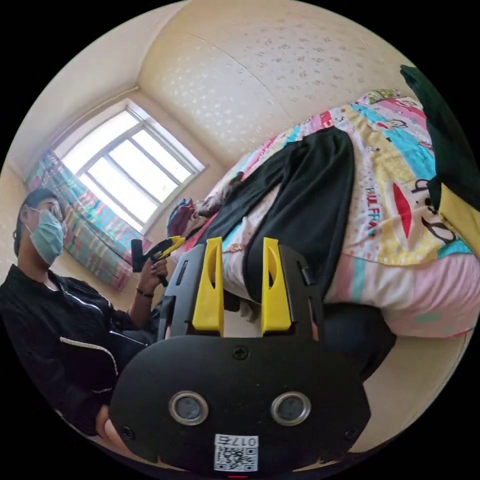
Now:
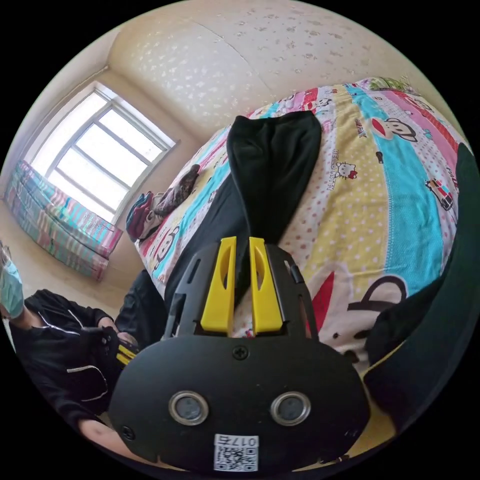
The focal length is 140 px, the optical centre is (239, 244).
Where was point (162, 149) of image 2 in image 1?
[191, 172]
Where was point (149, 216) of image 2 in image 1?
[194, 215]
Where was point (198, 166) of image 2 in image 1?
[242, 173]
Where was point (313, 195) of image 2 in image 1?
[360, 161]
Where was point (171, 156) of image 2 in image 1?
[200, 178]
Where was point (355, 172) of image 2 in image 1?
[378, 149]
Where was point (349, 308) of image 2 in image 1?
[411, 193]
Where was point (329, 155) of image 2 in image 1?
[359, 144]
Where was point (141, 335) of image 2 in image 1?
hidden
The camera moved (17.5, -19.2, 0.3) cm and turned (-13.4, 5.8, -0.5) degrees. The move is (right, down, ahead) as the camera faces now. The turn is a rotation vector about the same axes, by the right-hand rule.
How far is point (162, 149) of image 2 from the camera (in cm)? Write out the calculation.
Same point in image 1: (191, 172)
Lens distortion: too large to triangulate
Estimated depth ≈ 153.3 cm
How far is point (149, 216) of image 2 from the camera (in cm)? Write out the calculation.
Same point in image 1: (194, 215)
Lens distortion: too large to triangulate
Estimated depth ≈ 71.0 cm
